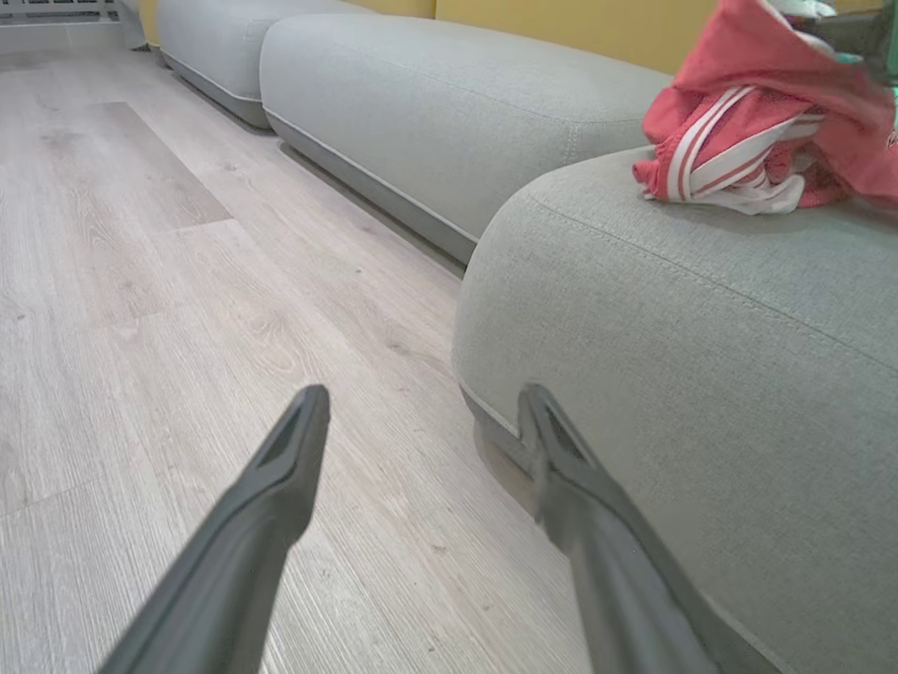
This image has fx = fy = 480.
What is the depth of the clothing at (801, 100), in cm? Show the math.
True size ≈ 11.9 cm
Edge pixels: (787, 212), (810, 34)
Size in pixels = √((810 − 787)² + (212 − 34)²) = 179 px
Distance from the camera = focal length × true size / size in pixels = 480 × 11.9 / 179 = 31.9 cm
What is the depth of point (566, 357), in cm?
41.6
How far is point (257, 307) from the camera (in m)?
0.839
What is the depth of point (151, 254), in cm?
95.0
